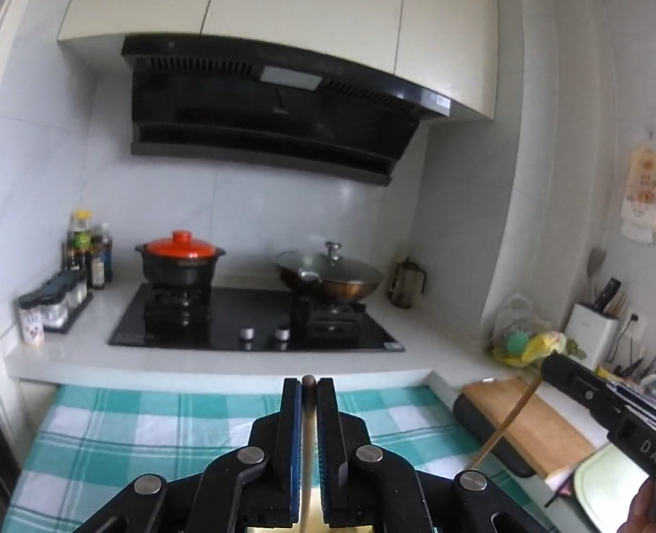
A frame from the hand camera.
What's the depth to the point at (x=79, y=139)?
Roughly 79.9 cm.
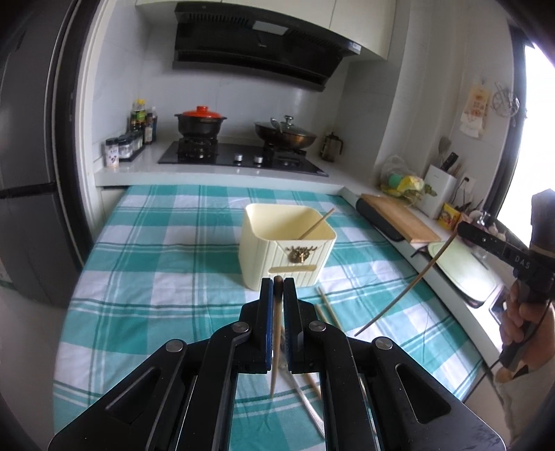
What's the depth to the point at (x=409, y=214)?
Roughly 75.4 cm.
